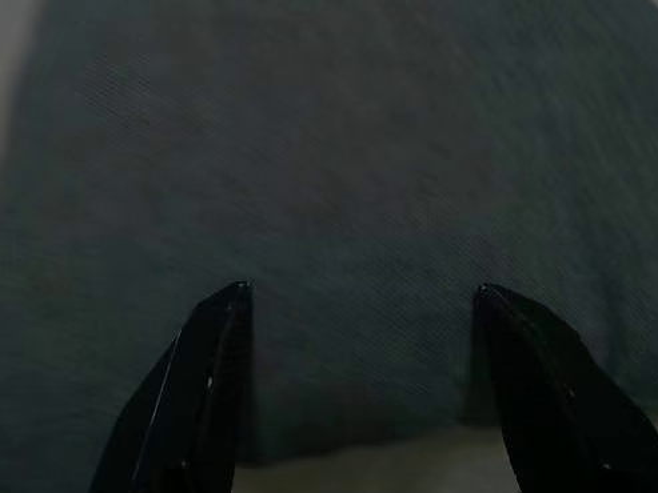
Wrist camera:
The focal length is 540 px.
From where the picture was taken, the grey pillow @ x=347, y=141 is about 136 millimetres away.
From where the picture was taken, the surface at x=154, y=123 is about 144 millimetres away.
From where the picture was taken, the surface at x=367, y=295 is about 112 millimetres away.
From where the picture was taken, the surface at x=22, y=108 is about 156 millimetres away.
